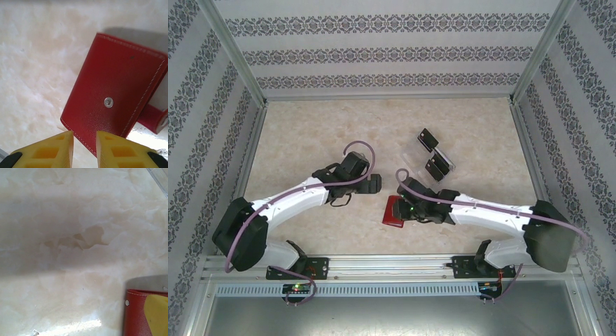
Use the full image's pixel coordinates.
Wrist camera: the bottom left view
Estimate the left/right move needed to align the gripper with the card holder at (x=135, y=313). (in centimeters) Should be 7.5 cm to the right.
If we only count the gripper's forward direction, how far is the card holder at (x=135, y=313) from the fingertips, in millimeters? 52 mm.
